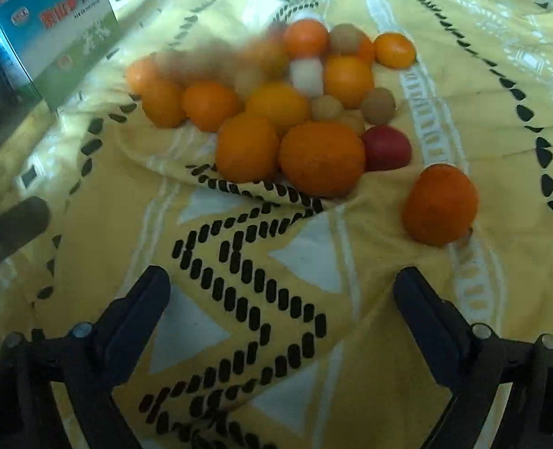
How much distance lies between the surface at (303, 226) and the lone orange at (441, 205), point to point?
~6.4 cm

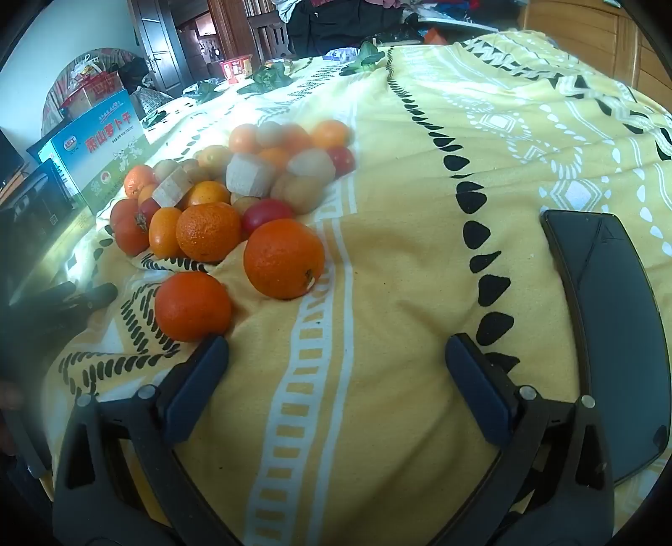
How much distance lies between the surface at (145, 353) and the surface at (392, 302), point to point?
~12.8 cm

